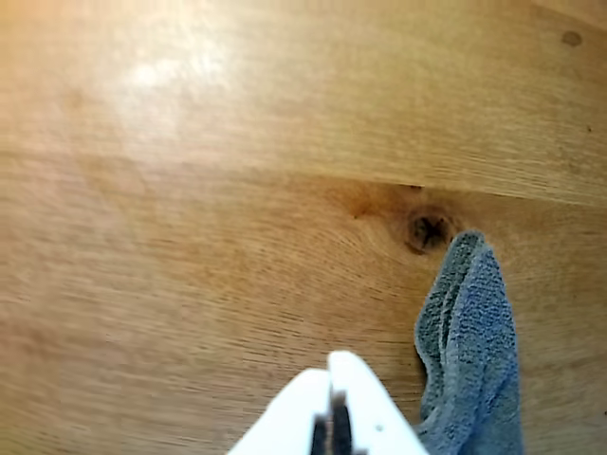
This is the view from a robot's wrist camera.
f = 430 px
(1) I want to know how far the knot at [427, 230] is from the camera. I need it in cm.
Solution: 13.9 cm
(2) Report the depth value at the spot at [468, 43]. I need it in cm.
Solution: 15.9 cm
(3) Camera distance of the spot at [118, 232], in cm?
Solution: 13.3 cm
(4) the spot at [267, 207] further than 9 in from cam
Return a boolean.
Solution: False
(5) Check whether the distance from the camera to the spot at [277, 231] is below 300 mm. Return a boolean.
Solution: True
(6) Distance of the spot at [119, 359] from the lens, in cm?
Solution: 12.4 cm
